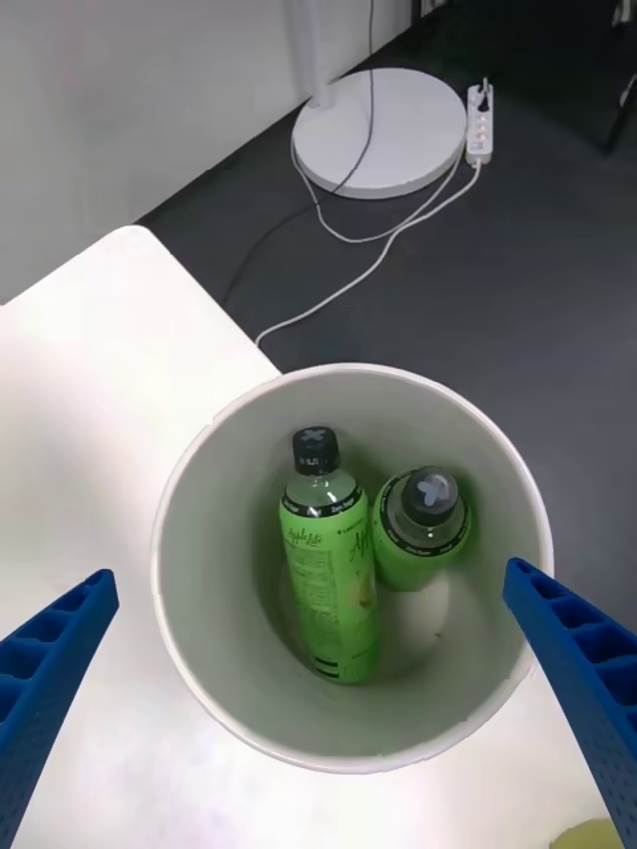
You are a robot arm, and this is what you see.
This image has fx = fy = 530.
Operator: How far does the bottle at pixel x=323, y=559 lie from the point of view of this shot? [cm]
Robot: 35.6 centimetres
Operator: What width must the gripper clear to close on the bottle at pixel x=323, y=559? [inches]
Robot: 2.4 inches
